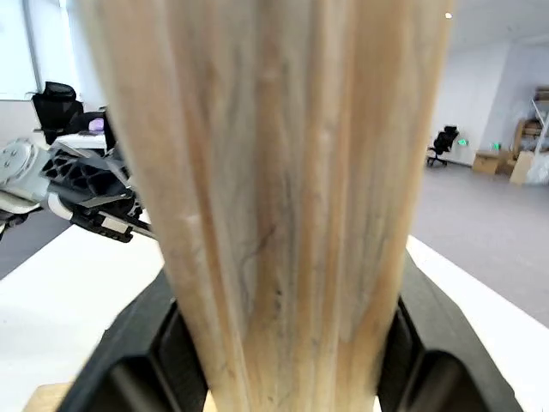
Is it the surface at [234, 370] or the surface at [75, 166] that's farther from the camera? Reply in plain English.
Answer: The surface at [75, 166] lies farther out.
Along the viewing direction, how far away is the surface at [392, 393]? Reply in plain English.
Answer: Looks like 2.4 inches.
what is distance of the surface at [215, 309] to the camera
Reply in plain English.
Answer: About 2.2 inches from the camera.
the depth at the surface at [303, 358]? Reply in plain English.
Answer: 2.4 inches, roughly.
